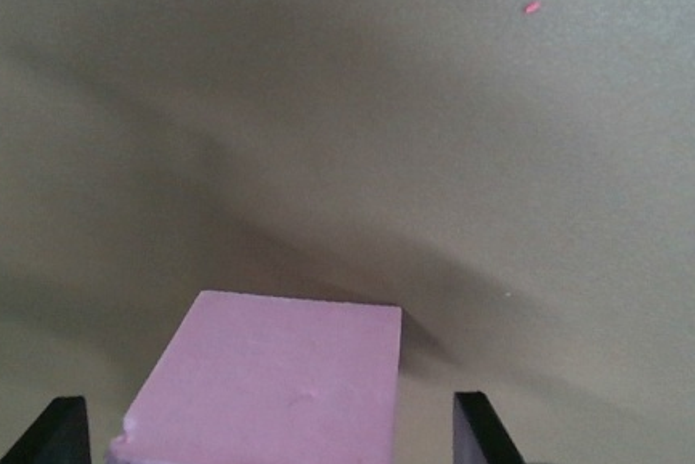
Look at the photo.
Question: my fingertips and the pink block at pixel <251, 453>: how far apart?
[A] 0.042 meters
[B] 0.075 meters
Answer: A

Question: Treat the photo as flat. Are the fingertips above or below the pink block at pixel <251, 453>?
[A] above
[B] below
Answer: A

